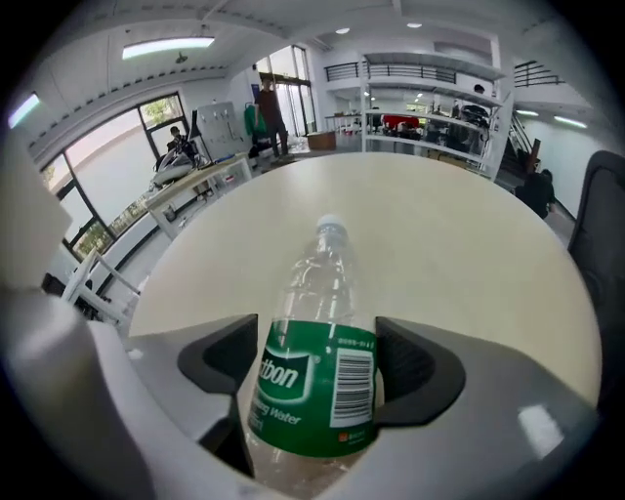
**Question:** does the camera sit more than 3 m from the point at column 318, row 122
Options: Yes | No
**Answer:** Yes

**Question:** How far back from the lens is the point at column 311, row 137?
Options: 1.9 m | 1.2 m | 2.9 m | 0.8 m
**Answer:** 2.9 m

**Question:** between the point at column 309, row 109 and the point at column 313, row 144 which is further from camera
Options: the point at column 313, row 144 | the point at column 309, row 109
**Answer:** the point at column 309, row 109

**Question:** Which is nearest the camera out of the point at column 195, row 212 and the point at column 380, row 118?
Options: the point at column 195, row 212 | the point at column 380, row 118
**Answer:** the point at column 195, row 212

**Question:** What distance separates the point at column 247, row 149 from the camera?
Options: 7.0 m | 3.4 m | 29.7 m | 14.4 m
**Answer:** 3.4 m

